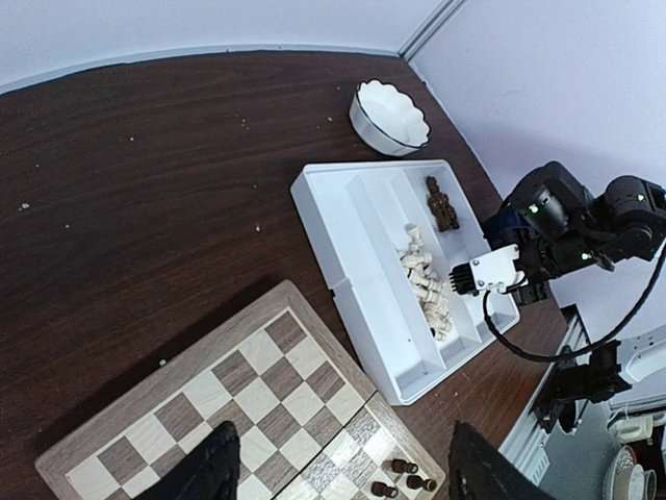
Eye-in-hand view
Am I, at my fingertips, closer than 0.2 m to the white divided tray at <357, 207>?
No
Advance the TCP 0.3 m along its approach direction: would it remain short of the checkered wooden board at <299, 401>?
No
Which side of the fingers is the checkered wooden board at <299, 401> on, and how far over in meters? Number only. Count right as positive.
-0.041
